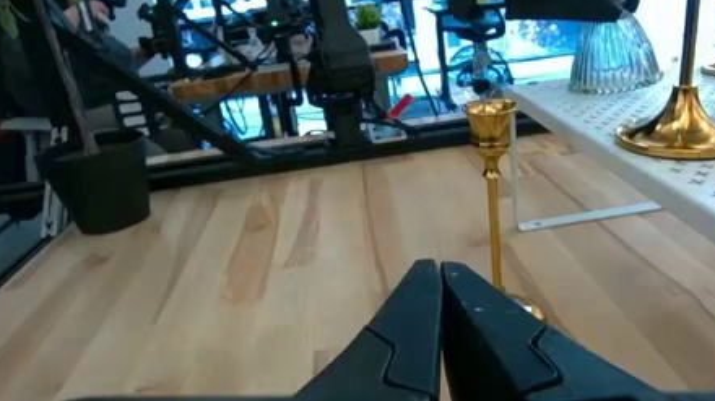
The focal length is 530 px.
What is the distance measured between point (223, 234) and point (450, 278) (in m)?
0.519

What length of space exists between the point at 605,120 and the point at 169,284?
393mm

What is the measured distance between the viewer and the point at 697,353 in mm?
307

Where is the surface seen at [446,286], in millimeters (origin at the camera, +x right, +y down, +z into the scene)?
(16, 15, 92)

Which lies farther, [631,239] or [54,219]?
[54,219]

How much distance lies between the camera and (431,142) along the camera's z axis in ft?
2.523

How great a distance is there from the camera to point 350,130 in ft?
2.493

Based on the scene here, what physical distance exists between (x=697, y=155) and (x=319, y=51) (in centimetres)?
53.6

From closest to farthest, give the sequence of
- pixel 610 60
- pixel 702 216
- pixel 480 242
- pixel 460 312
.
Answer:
pixel 460 312, pixel 702 216, pixel 610 60, pixel 480 242

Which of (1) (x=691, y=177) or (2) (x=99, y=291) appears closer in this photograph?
(1) (x=691, y=177)

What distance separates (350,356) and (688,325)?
13.78 inches

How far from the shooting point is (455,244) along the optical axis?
48.7 cm

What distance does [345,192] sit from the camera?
2.154 ft

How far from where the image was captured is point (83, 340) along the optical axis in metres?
0.432

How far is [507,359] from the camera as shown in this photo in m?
0.066

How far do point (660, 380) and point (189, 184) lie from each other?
25.04 inches

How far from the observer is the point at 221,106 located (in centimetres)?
179.0

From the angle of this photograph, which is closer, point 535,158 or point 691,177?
point 691,177

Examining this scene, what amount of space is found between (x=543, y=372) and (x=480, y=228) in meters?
0.460

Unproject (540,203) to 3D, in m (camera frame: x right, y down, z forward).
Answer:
(0.193, 0.003, 0.542)

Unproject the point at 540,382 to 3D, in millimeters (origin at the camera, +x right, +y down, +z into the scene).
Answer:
(21, 21, 60)

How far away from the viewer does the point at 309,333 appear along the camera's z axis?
1.291ft

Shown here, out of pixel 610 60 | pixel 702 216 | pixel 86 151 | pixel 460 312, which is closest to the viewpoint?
pixel 460 312
